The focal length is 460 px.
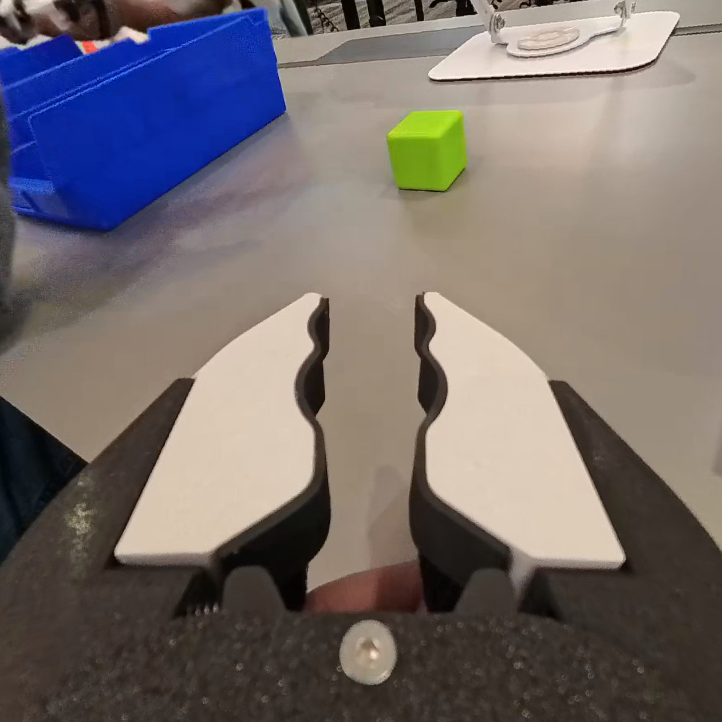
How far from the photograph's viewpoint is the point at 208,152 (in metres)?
0.465

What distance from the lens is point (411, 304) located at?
0.247m

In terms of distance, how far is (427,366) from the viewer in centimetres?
10.1

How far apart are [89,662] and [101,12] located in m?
1.016

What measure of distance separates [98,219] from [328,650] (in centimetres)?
43.9

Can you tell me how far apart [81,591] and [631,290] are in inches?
9.19

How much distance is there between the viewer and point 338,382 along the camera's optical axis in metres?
0.223

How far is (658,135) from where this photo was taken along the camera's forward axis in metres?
0.302

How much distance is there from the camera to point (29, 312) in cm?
34.3

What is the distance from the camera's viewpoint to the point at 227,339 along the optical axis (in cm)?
26.5

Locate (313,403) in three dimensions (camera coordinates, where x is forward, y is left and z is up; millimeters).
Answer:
(103, 10, -9)

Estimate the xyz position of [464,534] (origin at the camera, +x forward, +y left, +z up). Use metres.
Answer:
(0.068, -0.015, -0.025)

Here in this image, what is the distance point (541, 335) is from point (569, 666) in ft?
0.581

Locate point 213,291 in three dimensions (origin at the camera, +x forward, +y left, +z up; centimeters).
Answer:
(30.4, 9.6, 4.8)

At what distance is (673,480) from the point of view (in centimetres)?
15.4

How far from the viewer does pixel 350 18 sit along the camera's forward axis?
106.96 inches
